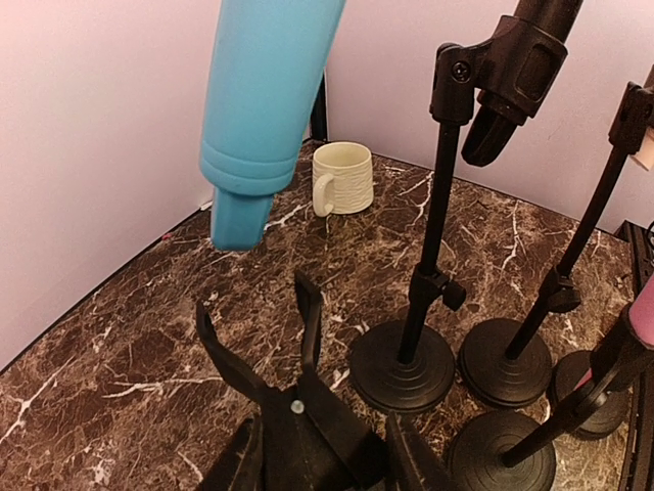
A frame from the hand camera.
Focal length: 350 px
<question>I need to know which is nearer the camera, the black stand at (429, 265) or the spot at (255, 265).</question>
<answer>the black stand at (429, 265)</answer>
<question>I need to know which is nearer the camera, the spot at (577, 318) or the spot at (409, 185).</question>
<answer>the spot at (577, 318)</answer>
<question>I need to know which is nearer the camera, the spot at (260, 358) or the spot at (432, 416).</question>
<answer>the spot at (432, 416)</answer>
<question>I need to know which is nearer the camera, the spot at (593, 342) or the spot at (420, 317).</question>
<answer>the spot at (420, 317)</answer>
<question>What's the length of the vector from the spot at (409, 185) to the black stand at (429, 265) in mm?</question>
<answer>399 millimetres</answer>
